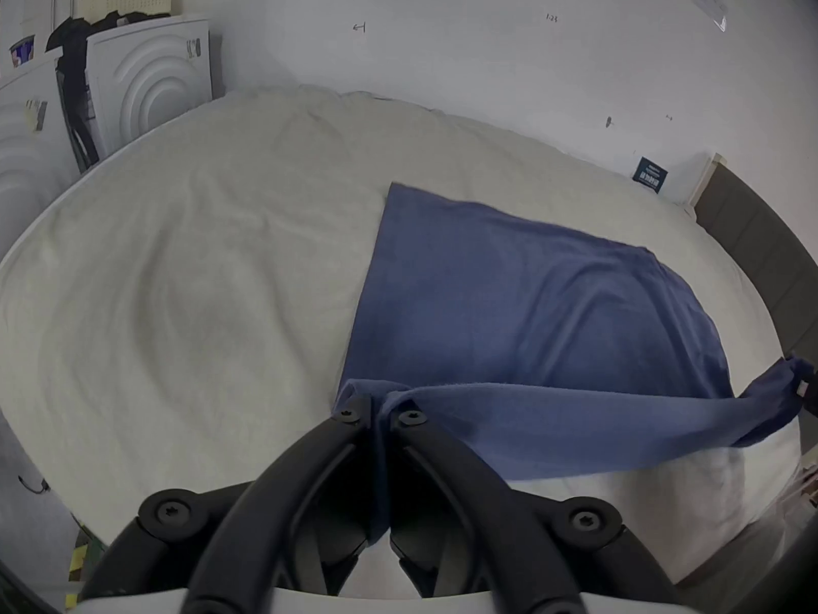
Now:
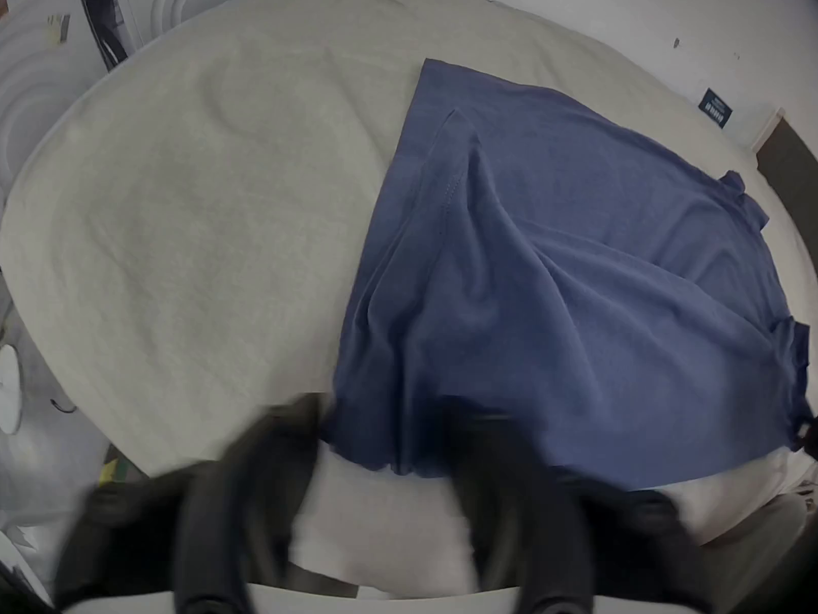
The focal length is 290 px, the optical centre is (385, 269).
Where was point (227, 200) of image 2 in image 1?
[191, 393]
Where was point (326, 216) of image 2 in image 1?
[264, 415]
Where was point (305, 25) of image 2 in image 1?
[250, 173]
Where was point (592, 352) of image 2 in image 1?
hidden
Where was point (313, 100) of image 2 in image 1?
[251, 290]
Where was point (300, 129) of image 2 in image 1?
[241, 327]
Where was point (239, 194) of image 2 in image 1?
[200, 389]
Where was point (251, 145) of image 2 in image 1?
[203, 339]
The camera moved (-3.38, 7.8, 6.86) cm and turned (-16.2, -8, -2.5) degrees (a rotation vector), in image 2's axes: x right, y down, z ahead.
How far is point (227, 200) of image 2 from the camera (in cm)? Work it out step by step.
In image 1: (191, 393)
Lens distortion: too large to triangulate
Estimated depth ≈ 16.0 cm
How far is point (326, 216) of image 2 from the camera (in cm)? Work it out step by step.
In image 1: (264, 415)
Lens distortion: too large to triangulate
Estimated depth ≈ 15.7 cm
